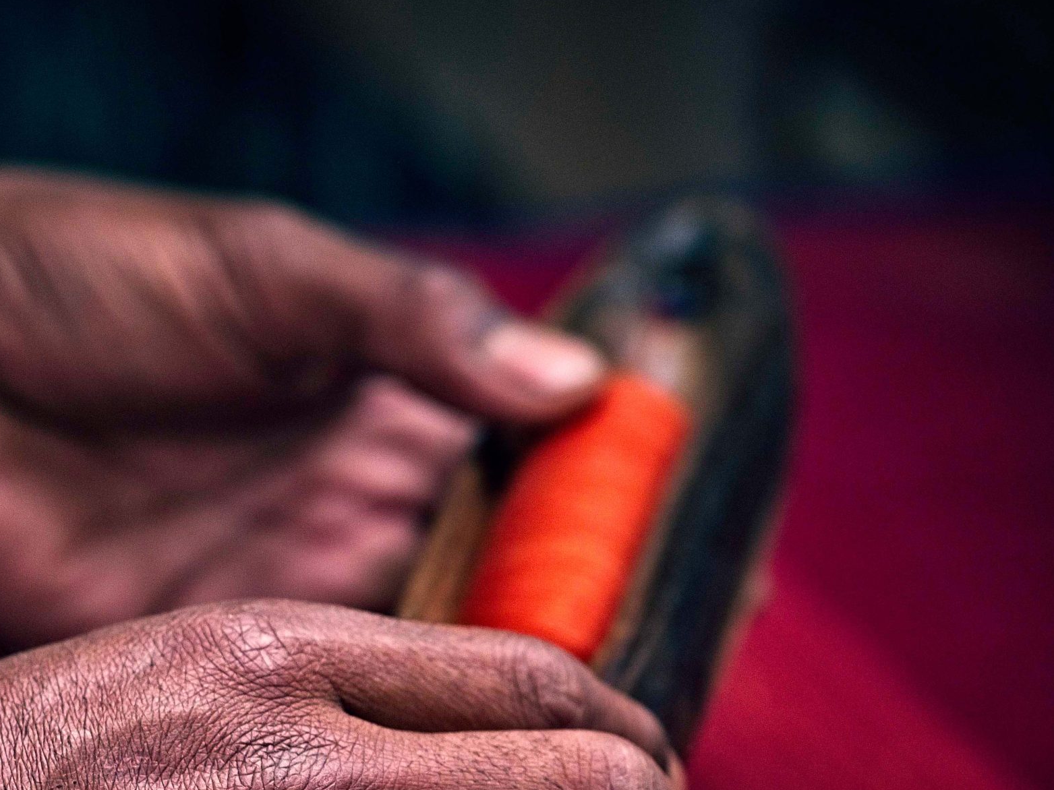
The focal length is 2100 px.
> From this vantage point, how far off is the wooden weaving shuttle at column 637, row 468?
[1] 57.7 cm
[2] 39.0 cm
[2] 39.0 cm
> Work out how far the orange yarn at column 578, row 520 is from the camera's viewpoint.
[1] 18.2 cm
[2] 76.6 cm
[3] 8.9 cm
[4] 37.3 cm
[4] 37.3 cm
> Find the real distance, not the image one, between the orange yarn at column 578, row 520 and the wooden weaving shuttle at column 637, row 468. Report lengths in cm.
2.4 cm
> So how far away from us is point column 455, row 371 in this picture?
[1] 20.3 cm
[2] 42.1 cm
[2] 42.1 cm
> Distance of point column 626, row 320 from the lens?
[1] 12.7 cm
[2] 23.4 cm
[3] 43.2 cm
[3] 43.2 cm
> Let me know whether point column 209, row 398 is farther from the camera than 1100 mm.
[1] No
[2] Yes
[1] No
